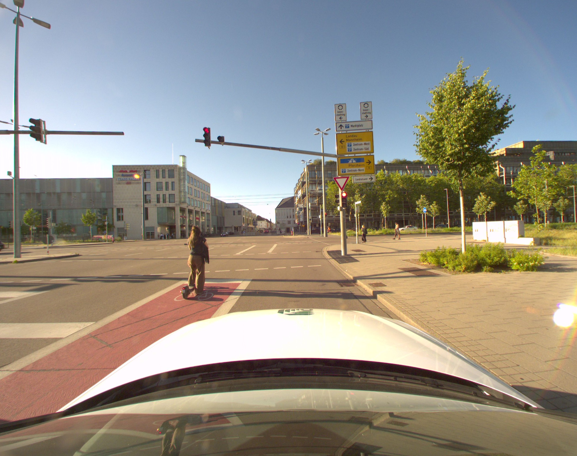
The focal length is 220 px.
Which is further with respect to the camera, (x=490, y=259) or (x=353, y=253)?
(x=353, y=253)

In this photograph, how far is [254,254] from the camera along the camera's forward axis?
1257 centimetres

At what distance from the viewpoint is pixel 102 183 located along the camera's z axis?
60316 mm

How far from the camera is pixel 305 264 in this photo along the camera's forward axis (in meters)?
8.88

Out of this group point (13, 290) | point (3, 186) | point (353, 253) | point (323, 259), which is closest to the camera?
point (13, 290)

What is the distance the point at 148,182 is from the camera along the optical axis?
61147 mm

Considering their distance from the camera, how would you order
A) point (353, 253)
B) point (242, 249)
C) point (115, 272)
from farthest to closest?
point (242, 249), point (353, 253), point (115, 272)

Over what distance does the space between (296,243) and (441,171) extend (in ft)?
45.9

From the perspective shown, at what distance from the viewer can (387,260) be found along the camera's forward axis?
28.3 feet

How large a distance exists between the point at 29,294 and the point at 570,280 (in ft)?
40.6

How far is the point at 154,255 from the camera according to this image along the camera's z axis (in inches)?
510

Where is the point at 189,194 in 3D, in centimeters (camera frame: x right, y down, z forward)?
(-3309, -1016, 6911)

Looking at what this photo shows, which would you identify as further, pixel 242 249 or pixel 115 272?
pixel 242 249

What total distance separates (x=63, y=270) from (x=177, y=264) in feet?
13.1

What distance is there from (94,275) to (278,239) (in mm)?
19464

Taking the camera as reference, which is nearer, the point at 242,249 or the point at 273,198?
the point at 242,249

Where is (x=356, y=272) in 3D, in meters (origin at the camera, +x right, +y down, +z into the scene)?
(2.09, 1.47, 7.01)

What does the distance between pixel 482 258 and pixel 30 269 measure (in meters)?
16.3

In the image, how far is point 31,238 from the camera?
39.7 meters

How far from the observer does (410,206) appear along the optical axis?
6916 cm

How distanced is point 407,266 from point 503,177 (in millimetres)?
90919

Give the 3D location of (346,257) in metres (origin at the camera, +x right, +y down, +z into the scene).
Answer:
(2.58, 1.45, 10.29)

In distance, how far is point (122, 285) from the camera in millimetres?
5975
